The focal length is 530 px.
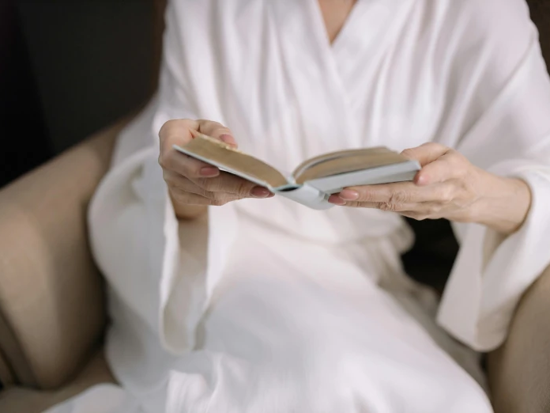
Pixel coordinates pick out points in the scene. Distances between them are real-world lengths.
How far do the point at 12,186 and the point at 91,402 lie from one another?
1.22 ft

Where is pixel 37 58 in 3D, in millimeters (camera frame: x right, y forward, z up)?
(-685, 1535, 425)

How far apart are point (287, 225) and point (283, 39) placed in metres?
0.30

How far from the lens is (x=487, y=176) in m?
0.71

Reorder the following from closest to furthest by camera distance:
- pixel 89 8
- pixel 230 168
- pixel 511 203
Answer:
pixel 230 168 < pixel 511 203 < pixel 89 8

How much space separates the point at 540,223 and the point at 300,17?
1.59 ft

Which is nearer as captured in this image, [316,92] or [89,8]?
[316,92]

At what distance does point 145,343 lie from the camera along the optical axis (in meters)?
0.90

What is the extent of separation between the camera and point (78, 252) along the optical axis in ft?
2.91

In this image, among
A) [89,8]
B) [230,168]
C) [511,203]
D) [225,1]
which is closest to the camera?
[230,168]

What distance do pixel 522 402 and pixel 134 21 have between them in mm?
1295

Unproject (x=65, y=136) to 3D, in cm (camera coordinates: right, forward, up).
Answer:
(-65, 164, 22)

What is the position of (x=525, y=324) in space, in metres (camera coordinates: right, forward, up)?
(0.36, 0.76, -0.17)

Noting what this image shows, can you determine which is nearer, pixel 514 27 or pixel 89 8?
pixel 514 27

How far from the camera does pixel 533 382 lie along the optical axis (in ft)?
2.29

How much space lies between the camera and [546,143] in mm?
829

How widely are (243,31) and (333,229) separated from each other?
365mm

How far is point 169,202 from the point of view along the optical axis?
797mm

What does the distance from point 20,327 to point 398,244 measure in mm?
659

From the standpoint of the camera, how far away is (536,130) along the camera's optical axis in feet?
2.73

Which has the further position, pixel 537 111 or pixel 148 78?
pixel 148 78

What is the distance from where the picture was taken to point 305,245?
0.91 m

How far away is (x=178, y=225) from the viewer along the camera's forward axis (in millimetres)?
860
